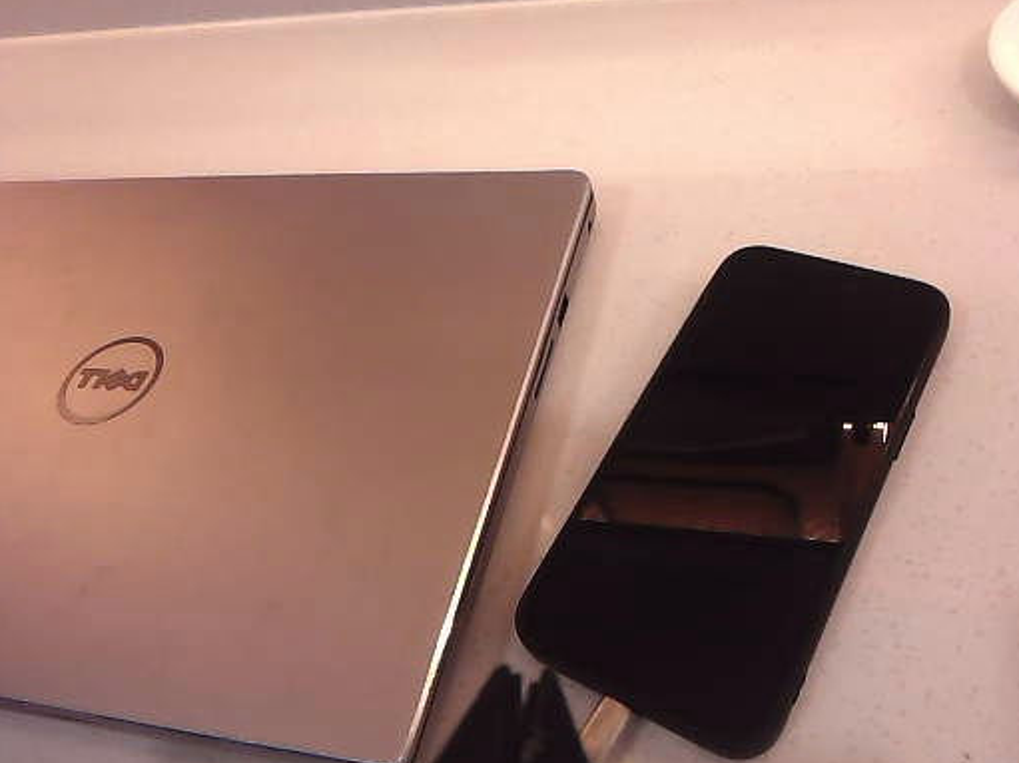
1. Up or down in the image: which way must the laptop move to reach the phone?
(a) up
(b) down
b
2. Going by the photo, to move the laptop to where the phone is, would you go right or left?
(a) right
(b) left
a
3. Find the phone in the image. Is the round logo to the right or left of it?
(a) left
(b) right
a
